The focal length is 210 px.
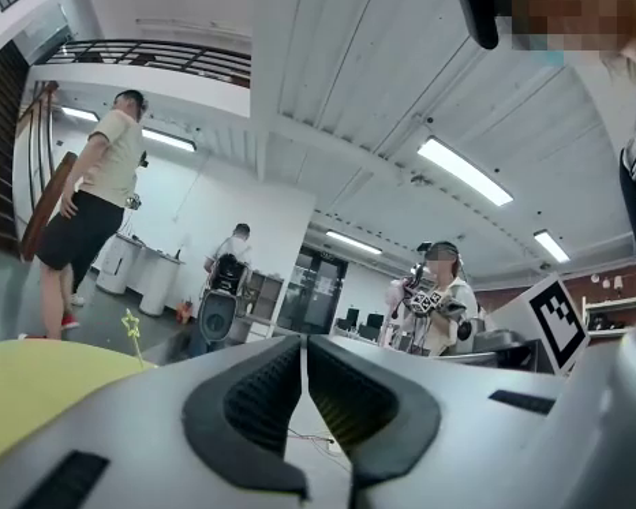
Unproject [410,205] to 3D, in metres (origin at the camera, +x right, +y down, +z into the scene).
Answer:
(1.355, -0.701, 2.855)

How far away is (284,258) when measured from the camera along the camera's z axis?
9.566ft

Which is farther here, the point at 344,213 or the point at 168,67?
the point at 344,213

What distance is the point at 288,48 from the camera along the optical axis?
3.815 feet

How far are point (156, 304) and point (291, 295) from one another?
3190 millimetres

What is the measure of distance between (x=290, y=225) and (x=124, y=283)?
241.1 cm

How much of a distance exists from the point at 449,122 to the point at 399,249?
10.153 feet

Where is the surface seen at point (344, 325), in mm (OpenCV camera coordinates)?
(630, 1663, 4741)

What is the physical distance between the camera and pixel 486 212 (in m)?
2.396

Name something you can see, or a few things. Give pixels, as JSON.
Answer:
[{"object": "thin stick", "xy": [130, 324]}, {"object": "yellow table", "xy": [14, 393]}]

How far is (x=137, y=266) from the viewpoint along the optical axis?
87.47 inches

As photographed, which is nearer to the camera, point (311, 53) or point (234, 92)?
point (311, 53)

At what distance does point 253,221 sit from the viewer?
2.846 metres

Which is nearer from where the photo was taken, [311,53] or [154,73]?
[311,53]

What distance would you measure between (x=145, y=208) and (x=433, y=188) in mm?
3980

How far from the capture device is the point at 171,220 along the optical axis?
2.495m

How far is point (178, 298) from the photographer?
2.368 meters

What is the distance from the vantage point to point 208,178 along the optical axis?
2739mm
